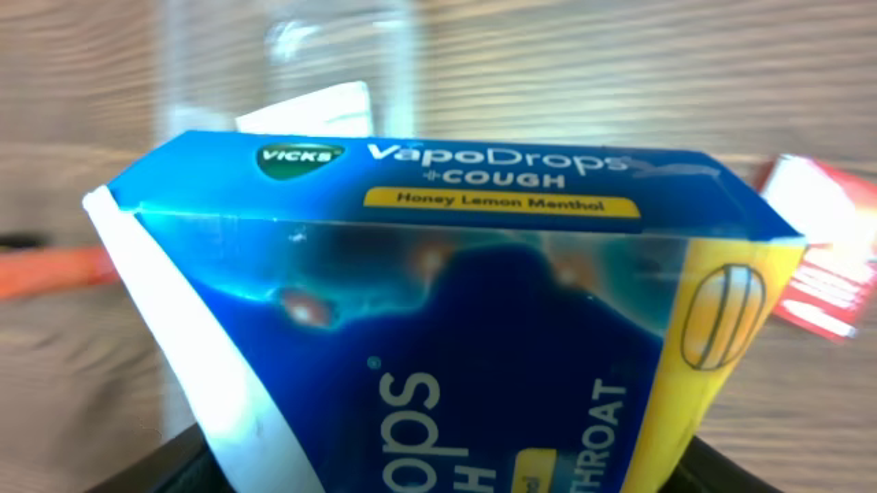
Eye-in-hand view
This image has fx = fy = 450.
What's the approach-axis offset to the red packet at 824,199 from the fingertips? 6.5 inches
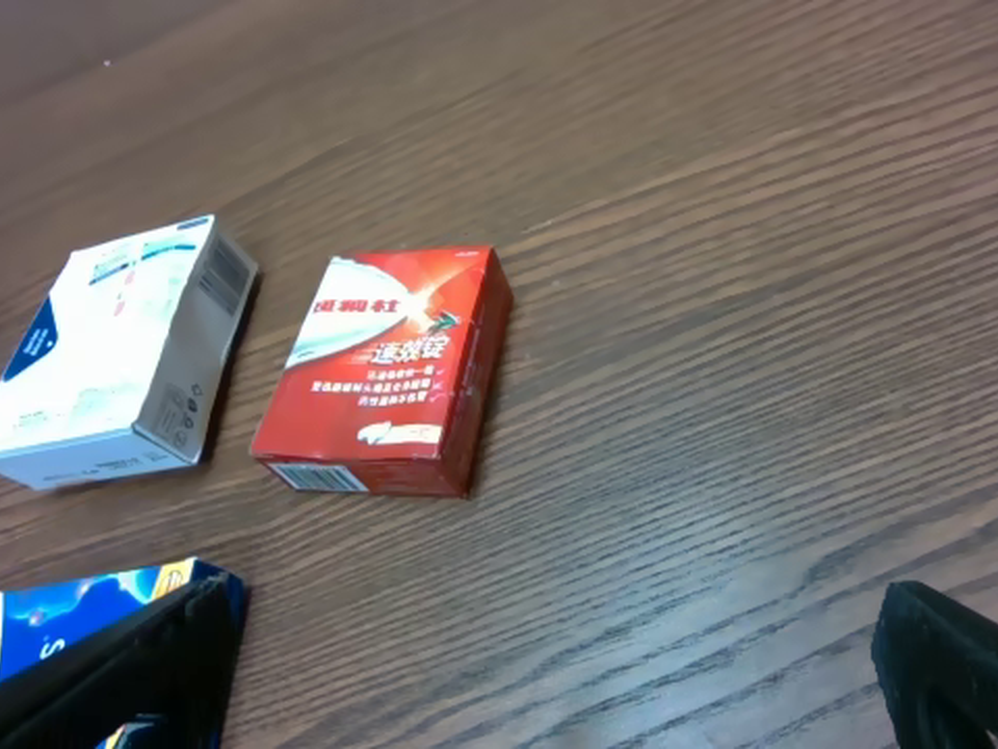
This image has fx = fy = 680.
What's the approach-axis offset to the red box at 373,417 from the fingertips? 4.7 inches
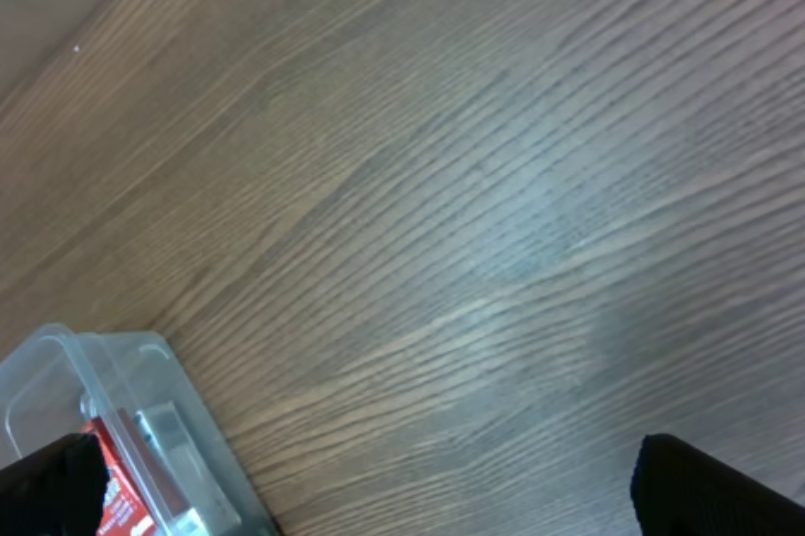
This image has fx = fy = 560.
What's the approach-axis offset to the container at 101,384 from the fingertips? 8.8 inches
